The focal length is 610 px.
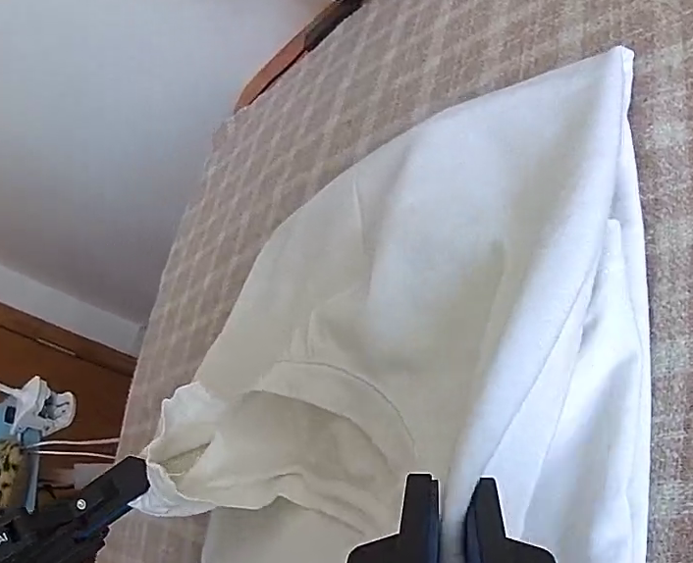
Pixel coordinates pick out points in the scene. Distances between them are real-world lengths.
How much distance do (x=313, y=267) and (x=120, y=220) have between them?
97.5cm

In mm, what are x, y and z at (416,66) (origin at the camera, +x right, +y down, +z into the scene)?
(38, -128, 341)

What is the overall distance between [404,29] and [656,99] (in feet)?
0.756

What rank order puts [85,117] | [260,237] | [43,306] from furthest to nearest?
[43,306] > [85,117] > [260,237]

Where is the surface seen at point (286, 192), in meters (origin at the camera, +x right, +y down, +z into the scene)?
(-0.042, -0.061, 0.416)

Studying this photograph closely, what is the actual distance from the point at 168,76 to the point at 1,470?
0.545 metres

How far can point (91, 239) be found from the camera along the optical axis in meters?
1.283

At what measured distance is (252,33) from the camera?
649 millimetres

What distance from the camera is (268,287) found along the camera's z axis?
34.1 centimetres

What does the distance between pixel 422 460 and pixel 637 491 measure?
2.83 inches

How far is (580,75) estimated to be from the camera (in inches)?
7.87

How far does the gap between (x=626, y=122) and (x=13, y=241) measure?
1.518 m

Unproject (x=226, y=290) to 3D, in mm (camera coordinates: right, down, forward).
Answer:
(-87, 6, 432)

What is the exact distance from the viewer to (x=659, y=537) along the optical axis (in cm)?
12.8

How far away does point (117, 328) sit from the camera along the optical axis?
174.1cm

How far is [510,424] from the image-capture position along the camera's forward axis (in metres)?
0.132

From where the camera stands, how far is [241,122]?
1.999ft

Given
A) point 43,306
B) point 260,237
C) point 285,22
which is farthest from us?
point 43,306

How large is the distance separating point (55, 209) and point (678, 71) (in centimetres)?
123.5

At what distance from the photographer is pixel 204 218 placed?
0.567 m

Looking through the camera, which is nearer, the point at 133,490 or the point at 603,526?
the point at 603,526

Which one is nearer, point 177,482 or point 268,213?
point 177,482

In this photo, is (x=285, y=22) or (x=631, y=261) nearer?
(x=631, y=261)
